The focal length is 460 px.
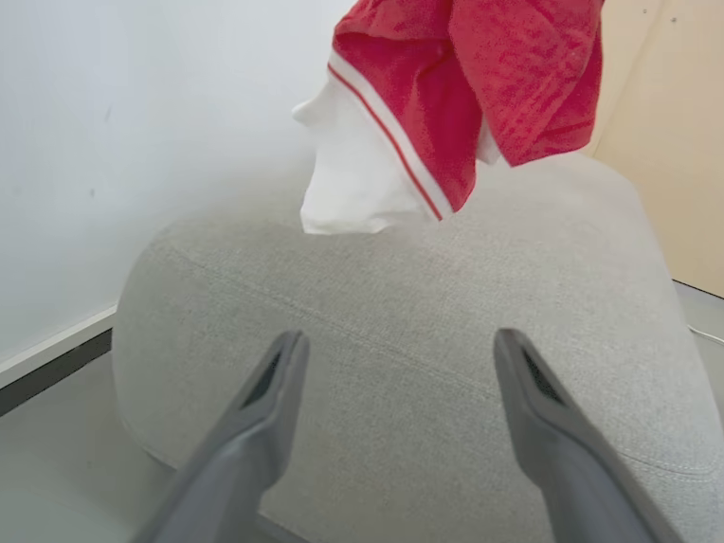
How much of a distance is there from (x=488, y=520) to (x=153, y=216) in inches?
24.17

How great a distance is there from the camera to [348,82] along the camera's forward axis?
315mm

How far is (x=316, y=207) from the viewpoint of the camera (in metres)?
0.362

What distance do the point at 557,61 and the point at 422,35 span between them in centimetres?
8.1

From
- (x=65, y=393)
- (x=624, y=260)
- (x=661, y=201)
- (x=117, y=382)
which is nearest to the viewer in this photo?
(x=117, y=382)

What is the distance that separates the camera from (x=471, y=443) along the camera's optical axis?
320 millimetres

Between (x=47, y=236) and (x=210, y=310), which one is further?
(x=47, y=236)

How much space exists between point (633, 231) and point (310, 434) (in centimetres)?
49.9

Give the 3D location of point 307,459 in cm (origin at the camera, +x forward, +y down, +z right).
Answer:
(36.8, 15.3, -4.4)

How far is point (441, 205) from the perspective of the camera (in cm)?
32.3

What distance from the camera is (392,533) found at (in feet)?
1.180

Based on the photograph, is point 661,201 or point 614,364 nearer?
point 614,364

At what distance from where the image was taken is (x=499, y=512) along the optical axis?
31.6 centimetres

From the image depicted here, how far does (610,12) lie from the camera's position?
1272 mm

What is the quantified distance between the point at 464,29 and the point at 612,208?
0.497m

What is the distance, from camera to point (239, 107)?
78.6cm

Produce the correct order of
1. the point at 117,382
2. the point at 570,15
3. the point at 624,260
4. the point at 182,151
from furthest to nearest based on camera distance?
1. the point at 182,151
2. the point at 624,260
3. the point at 117,382
4. the point at 570,15

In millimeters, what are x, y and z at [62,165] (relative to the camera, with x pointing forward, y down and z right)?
(547, -120, -340)

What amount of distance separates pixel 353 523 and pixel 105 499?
12.57 inches

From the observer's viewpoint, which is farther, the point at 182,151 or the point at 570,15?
the point at 182,151

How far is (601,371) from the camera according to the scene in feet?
1.121

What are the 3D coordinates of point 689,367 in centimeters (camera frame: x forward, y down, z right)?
(38.2, 8.4, 28.9)

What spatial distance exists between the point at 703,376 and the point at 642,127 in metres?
1.195
